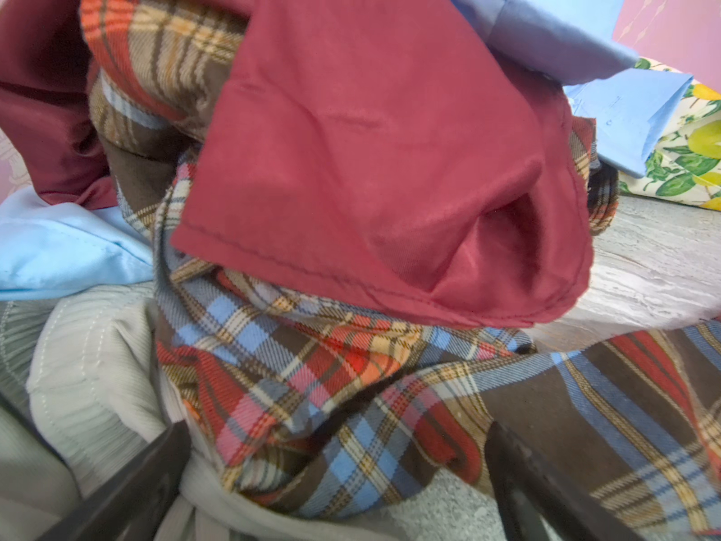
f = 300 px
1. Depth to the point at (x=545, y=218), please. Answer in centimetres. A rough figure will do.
Approximately 12 cm
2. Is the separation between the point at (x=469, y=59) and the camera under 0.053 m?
Nope
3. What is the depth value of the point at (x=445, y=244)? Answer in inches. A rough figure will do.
Approximately 4 in
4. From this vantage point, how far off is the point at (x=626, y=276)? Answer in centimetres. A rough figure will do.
Approximately 23 cm
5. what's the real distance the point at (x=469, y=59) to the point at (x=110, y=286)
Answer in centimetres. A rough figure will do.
Approximately 16 cm
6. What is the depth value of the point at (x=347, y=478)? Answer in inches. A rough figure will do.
Approximately 4 in
